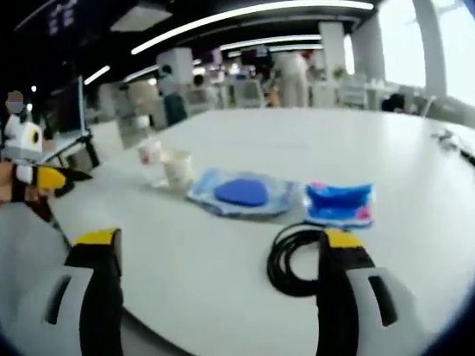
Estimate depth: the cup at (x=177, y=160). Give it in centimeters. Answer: 37.9 cm
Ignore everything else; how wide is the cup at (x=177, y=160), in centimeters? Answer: 5.9 cm
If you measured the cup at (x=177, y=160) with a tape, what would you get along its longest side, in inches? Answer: 3.5 in
